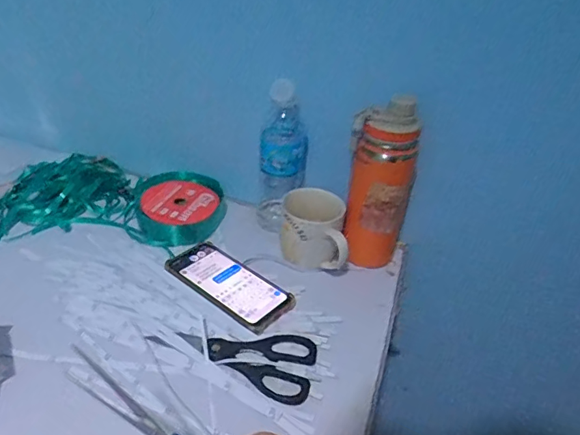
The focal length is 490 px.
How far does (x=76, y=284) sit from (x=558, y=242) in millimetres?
627

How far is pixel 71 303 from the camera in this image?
59.0 cm

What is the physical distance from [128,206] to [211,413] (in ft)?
1.258

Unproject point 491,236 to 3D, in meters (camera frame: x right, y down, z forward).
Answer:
(0.280, 0.026, 0.702)

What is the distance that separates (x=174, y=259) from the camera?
662 millimetres

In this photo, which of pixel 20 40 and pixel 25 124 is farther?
pixel 25 124

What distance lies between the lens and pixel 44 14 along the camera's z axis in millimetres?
754

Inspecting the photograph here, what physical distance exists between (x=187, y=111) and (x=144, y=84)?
8.0cm

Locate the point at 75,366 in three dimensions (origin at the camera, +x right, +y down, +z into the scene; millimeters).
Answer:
(-232, 161, 515)

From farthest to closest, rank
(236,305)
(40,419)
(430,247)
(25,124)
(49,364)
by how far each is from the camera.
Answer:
1. (25,124)
2. (430,247)
3. (236,305)
4. (49,364)
5. (40,419)

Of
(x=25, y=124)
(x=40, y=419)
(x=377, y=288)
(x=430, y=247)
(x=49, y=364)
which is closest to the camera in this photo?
(x=40, y=419)

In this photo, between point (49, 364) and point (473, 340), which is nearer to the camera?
point (49, 364)

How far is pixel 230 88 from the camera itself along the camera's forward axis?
67.8 cm

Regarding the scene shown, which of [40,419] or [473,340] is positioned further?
[473,340]

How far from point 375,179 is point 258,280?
0.647 ft

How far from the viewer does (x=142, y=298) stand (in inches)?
23.73

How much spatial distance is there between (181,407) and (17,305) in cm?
25.0

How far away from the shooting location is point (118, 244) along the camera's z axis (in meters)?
0.693

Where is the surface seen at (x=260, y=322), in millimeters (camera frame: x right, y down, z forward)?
(-35, 125, 580)

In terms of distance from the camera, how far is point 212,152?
2.570 feet

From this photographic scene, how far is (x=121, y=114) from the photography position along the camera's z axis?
80.8 centimetres

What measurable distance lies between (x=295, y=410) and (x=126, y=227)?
1.244 feet

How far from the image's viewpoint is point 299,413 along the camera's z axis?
1.638 feet
